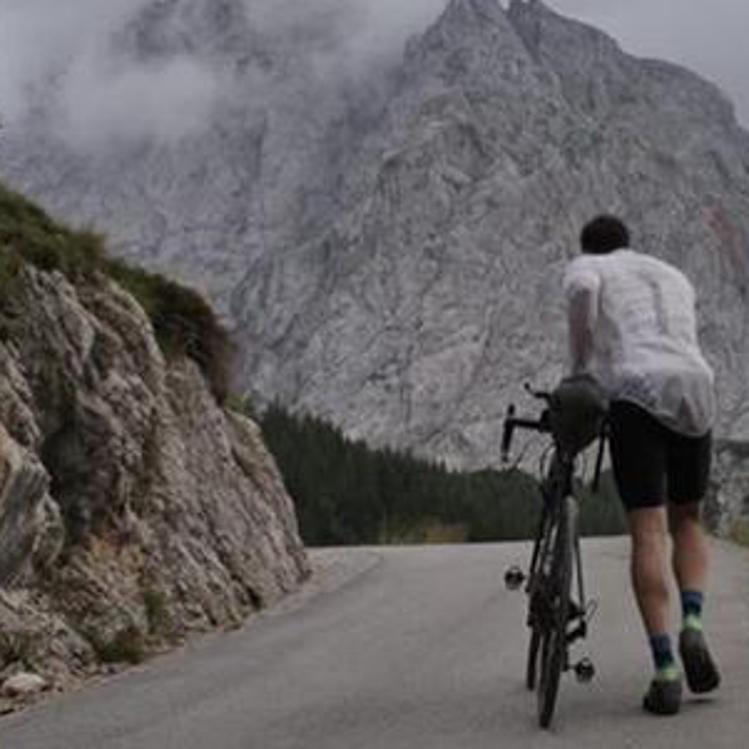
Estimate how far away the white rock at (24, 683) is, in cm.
808.6
